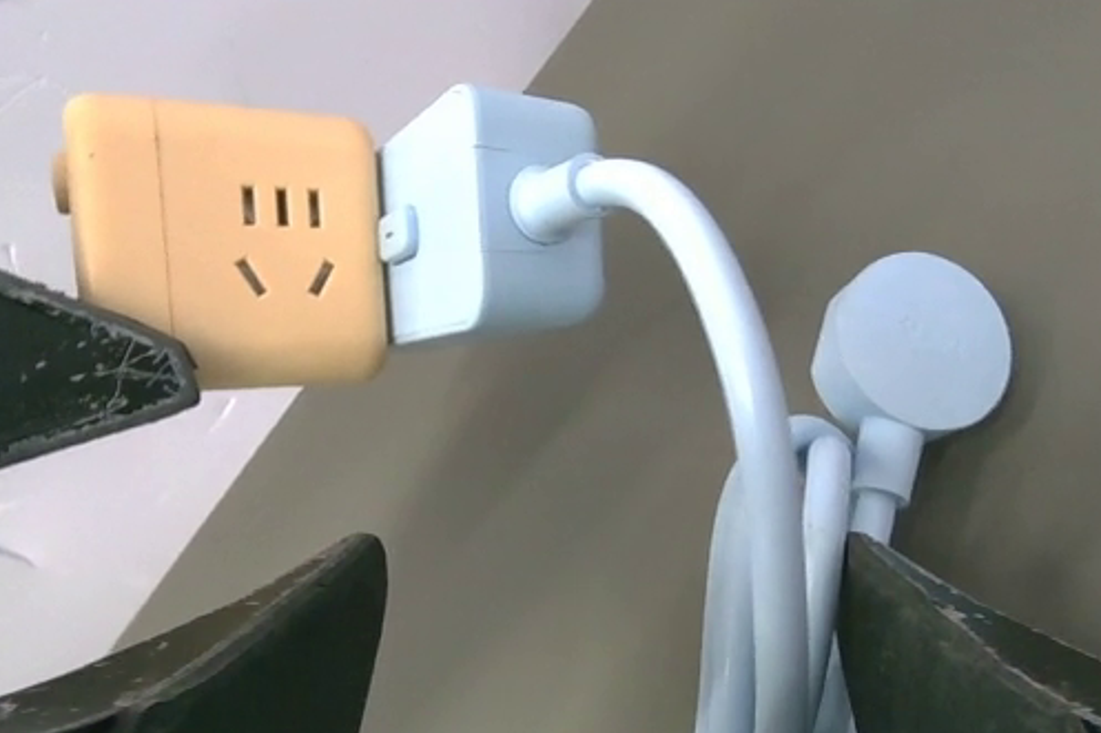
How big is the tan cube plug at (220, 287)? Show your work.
Physical span ≈ 5.3 cm
Edges: (220, 107), (220, 386)
Span in the image = 386 - 107 = 279 px
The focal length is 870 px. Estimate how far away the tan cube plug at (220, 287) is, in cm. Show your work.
Distance from the camera = focal length · physical span / span in the image = 870 · 5.3 / 279 = 16.5 cm
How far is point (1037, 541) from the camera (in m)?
0.156
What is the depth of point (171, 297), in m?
0.160
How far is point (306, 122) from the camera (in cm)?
16.9
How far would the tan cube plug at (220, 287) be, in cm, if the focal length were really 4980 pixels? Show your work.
Distance from the camera = focal length · physical span / span in the image = 4980 · 5.3 / 279 = 94.6 cm
